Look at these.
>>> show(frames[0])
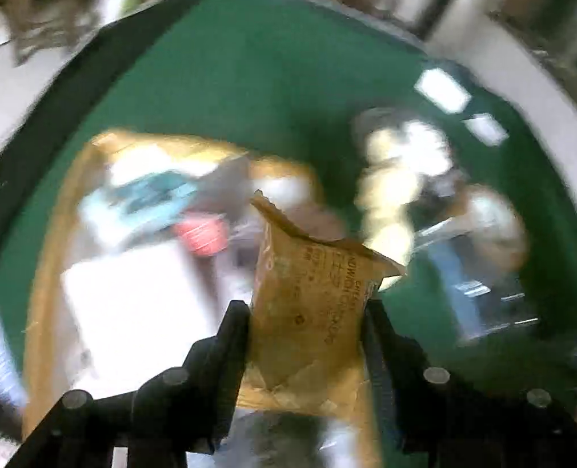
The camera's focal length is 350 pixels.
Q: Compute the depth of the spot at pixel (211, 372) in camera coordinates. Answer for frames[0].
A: Approximately 3 inches.
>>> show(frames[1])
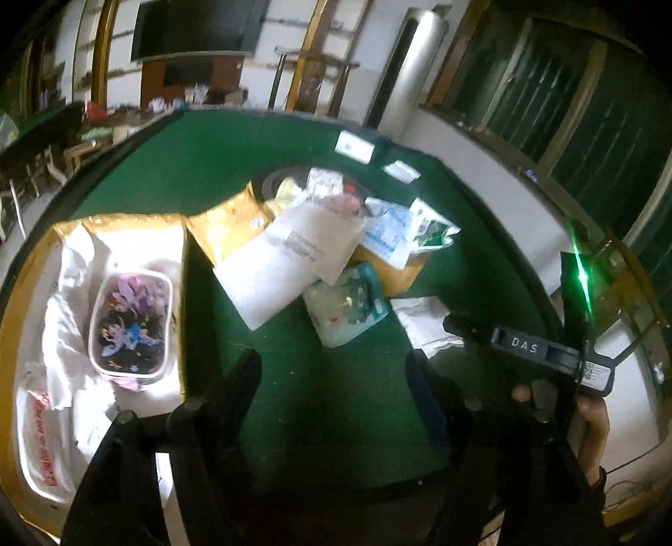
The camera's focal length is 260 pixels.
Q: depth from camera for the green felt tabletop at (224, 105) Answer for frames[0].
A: Approximately 14 inches.
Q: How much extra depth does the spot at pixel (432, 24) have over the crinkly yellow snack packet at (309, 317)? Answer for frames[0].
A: Approximately 65 inches.
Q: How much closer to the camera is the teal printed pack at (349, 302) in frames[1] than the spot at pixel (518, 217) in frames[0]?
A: 9 inches.
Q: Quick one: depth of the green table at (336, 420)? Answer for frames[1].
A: Approximately 7 inches.
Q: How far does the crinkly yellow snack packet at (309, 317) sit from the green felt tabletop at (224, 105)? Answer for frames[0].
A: Approximately 12 inches.
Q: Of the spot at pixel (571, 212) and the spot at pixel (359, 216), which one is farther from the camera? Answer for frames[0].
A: The spot at pixel (571, 212).
